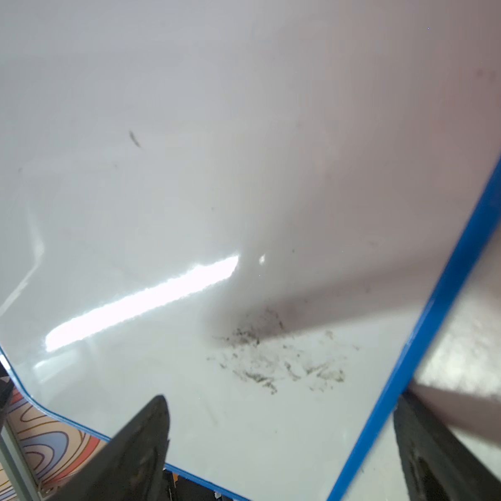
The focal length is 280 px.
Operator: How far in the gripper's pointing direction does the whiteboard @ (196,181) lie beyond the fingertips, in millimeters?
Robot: Around 21mm
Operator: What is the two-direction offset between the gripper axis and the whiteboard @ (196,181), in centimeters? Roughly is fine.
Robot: Left by 3cm, up by 7cm
